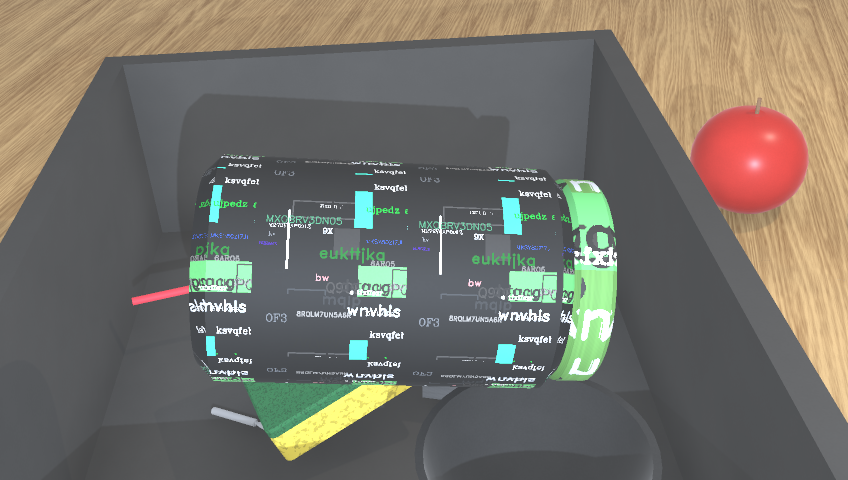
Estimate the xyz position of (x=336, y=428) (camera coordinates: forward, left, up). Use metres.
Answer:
(0.410, 0.039, -0.084)

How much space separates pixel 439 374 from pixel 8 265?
0.182 metres

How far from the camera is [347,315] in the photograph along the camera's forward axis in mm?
301

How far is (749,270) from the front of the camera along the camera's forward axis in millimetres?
349

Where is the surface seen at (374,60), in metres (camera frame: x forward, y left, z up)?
(0.538, 0.029, 0.105)

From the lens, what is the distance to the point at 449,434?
1.166 ft

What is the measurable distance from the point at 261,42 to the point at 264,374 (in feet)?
1.972

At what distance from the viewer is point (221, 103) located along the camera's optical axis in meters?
0.547

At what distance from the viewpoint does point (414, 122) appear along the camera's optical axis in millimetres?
562

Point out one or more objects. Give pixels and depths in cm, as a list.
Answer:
- jar (398, 274): 30.1 cm

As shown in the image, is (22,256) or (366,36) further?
(366,36)

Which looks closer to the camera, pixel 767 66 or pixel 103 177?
pixel 103 177

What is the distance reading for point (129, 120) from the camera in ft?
1.760

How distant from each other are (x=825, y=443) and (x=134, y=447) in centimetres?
31.1

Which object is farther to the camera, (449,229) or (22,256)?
(22,256)

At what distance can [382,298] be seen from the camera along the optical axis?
0.986 feet

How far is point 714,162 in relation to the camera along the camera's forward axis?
567 millimetres
